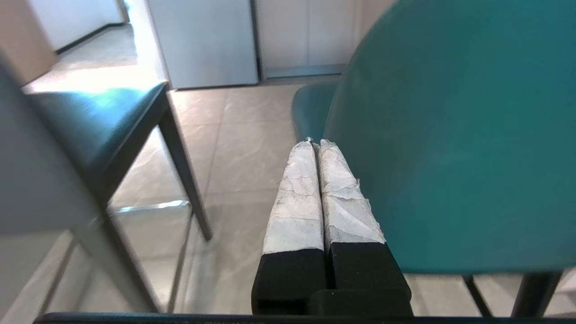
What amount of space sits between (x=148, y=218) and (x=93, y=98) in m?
0.662

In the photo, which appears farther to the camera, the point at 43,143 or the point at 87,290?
the point at 87,290

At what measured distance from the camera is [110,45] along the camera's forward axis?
3325 millimetres

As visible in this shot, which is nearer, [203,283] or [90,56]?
[203,283]

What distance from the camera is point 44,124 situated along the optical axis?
1.028ft

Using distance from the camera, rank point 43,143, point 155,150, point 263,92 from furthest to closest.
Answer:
1. point 263,92
2. point 155,150
3. point 43,143

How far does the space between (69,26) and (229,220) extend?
11.443 ft

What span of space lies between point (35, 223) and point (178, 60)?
1.884 metres

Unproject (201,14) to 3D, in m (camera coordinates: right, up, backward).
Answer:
(-0.572, 0.990, -1.889)

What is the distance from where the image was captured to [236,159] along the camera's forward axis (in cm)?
148.5

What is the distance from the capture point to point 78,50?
3213 millimetres

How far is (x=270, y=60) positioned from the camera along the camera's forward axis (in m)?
2.211

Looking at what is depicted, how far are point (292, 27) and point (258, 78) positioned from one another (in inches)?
17.37

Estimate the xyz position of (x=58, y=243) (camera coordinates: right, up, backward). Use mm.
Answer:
(-854, -286, -1066)

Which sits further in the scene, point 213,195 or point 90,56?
point 90,56

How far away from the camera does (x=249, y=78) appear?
84.57 inches

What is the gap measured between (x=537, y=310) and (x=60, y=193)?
0.725 meters

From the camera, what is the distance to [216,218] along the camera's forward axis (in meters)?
1.161

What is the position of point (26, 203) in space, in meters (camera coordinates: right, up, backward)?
(-0.327, -0.046, -0.359)

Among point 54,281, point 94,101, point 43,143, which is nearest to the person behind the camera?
point 43,143

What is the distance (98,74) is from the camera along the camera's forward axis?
2.496 meters

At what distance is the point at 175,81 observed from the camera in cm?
209.9

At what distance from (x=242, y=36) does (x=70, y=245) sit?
5.307 ft
